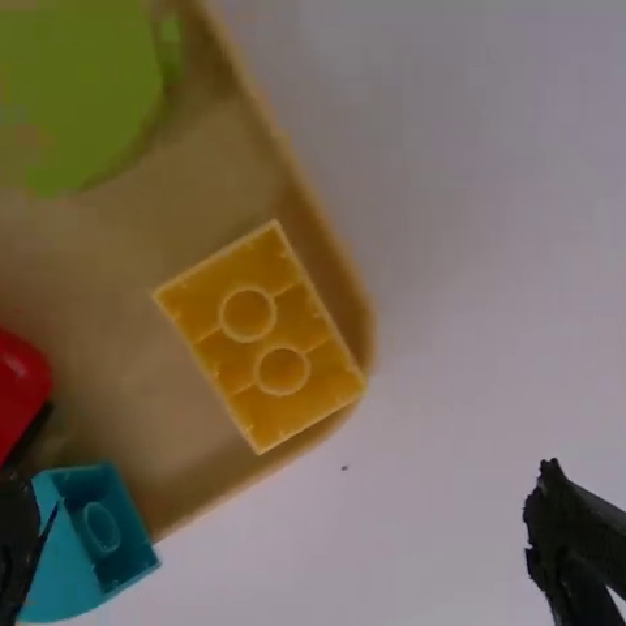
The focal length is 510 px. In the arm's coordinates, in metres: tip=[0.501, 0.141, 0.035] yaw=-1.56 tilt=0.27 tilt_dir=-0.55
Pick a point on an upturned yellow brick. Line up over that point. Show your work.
Upturned yellow brick: pixel (262, 343)
Going straight down, the gripper lands at: (259, 428)
Gap right in the image ≈ 0.001 m
Gap up in the image ≈ 0.022 m
Image right, in the arm's axes = (cos(yaw), sin(yaw)) = (cos(-1.56), sin(-1.56)) = (0.011, -1.000)
Image up, in the arm's axes = (-sin(yaw), cos(yaw)) = (1.000, 0.011)
Move = gap right * image right + gap up * image up = 0.001 * (0.011, -1.000) + 0.022 * (1.000, 0.011) = (0.022, -0.001) m
Goal = tip + move = (0.501, 0.141) + (0.022, -0.001) = (0.523, 0.140) m
Distance to move = sqrt(0.022^2 + (-0.001)^2) = 0.022 m
Already lined up (within 0.02 m)? 0.022 >= 0.02, so no
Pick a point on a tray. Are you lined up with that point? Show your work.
Tray: pixel (274, 144)
Going straight down, the gripper lands at: (259, 428)
Gap right in the image ≈ 0.007 m
Gap up in the image ≈ 0.069 m
Image right, in the arm's axes = (cos(yaw), sin(yaw)) = (cos(-1.56), sin(-1.56)) = (0.011, -1.000)
Image up, in the arm's axes = (-sin(yaw), cos(yaw)) = (1.000, 0.011)
Move = gap right * image right + gap up * image up = 0.007 * (0.011, -1.000) + 0.069 * (1.000, 0.011) = (0.069, -0.006) m
Goal = tip + move = (0.501, 0.141) + (0.069, -0.006) = (0.570, 0.135) m
Distance to move = sqrt(0.069^2 + (-0.006)^2) = 0.069 m
Lined up (within 0.02 m)? 0.069 >= 0.02, so no
